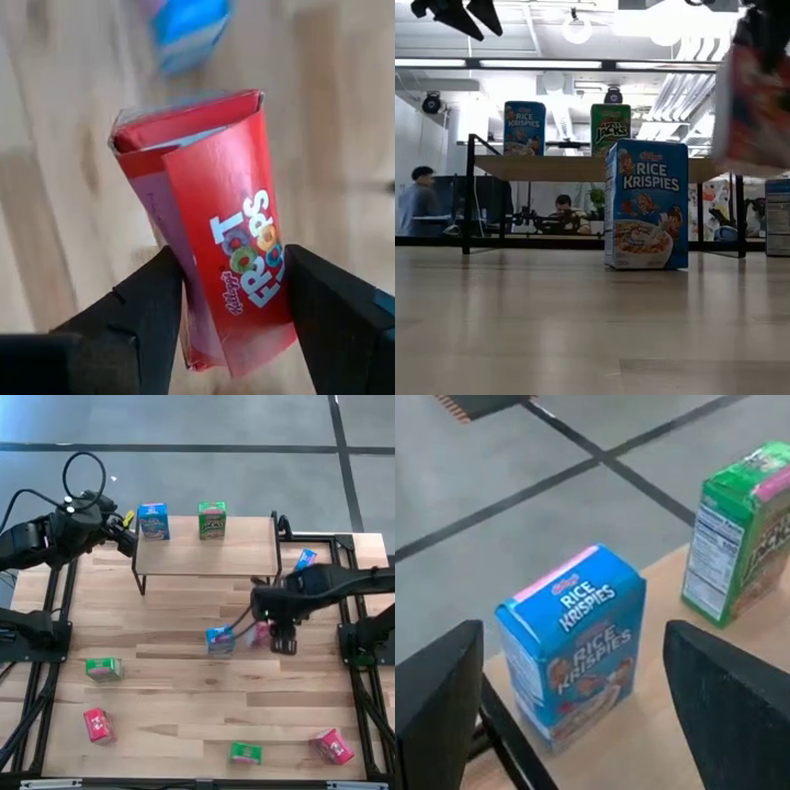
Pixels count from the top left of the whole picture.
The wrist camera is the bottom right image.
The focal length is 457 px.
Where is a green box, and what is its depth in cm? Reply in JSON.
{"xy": [748, 530], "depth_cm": 27.9}
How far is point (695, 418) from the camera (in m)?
2.458
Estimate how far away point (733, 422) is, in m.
2.386
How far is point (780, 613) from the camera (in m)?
0.358
